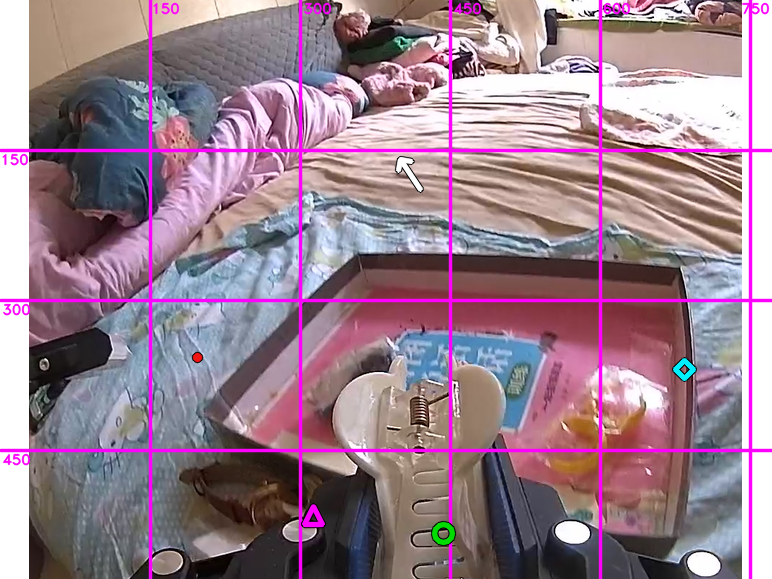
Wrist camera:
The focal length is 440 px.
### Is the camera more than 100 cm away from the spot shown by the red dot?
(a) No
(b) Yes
(a) No

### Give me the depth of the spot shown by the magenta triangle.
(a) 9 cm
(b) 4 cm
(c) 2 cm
(a) 9 cm

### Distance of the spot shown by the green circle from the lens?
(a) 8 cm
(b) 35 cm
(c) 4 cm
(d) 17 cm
(a) 8 cm

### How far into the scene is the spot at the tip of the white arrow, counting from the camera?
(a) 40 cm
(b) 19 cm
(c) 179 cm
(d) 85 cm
(d) 85 cm

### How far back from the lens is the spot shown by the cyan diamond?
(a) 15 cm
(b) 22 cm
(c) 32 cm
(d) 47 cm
(b) 22 cm

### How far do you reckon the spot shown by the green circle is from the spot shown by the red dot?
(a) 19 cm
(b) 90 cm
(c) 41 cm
(c) 41 cm

